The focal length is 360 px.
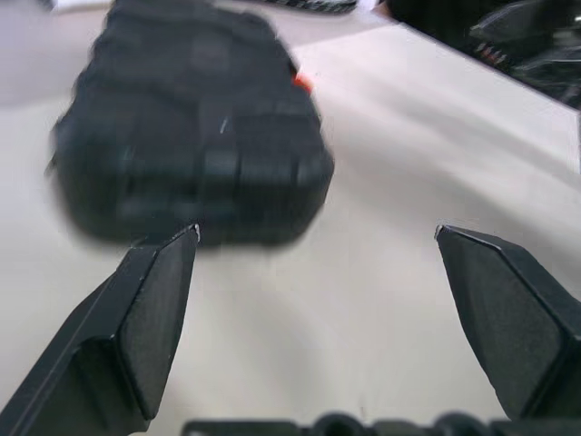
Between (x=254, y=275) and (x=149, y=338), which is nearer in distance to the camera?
(x=149, y=338)

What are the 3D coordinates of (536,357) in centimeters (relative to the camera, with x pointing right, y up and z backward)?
(4.5, -2.5, -6.4)

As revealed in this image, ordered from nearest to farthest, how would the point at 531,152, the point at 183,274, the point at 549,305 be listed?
the point at 549,305 < the point at 183,274 < the point at 531,152

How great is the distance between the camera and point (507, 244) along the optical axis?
7.8 centimetres

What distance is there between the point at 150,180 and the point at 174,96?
5.4cm

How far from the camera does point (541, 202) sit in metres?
0.332

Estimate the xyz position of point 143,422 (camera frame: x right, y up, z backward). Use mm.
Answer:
(-29, -41, -70)

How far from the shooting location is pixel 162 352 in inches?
2.94

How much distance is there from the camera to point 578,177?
396 millimetres

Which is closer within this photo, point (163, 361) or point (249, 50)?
point (163, 361)

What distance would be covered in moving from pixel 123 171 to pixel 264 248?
0.081m

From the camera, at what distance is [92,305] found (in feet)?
0.209

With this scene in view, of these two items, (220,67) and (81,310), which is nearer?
(81,310)

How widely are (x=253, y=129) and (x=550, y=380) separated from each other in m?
0.152

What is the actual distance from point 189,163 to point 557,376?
0.464ft

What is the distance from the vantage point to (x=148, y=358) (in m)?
0.068

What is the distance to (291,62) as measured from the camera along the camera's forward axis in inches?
10.41

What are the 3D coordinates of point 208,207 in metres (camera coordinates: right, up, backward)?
(-0.038, 0.005, -0.168)

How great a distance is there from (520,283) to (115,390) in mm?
78

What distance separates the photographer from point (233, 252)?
188 mm

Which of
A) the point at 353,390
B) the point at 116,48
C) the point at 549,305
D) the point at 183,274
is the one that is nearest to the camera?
the point at 549,305

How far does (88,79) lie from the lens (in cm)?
18.3

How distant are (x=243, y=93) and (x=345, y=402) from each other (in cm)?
16.6
